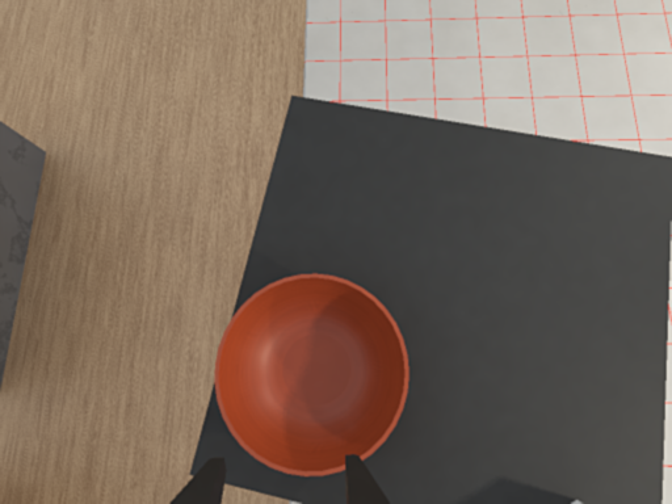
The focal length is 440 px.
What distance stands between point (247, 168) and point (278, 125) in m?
0.187

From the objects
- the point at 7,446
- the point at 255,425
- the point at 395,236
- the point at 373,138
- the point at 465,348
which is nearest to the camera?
the point at 255,425

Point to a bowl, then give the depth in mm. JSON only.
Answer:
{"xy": [311, 374], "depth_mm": 365}

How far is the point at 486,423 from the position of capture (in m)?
0.353

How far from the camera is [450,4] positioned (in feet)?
1.492

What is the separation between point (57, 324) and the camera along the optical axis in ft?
4.435

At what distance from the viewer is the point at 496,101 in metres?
0.424

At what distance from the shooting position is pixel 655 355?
0.360 meters

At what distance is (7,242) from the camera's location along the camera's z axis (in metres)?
1.332

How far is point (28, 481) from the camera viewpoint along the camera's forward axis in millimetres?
1243

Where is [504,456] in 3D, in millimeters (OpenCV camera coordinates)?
(134, 162, 347)

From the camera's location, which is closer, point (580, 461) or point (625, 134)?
point (580, 461)

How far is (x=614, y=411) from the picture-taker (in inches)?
13.81

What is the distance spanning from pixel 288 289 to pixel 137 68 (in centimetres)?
155.7

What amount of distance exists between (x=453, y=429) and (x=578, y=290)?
0.160 m

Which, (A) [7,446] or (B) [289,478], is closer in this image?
(B) [289,478]

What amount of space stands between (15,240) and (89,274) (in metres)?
0.246

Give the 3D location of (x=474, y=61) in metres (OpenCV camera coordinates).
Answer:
(0.139, -0.191, 0.437)
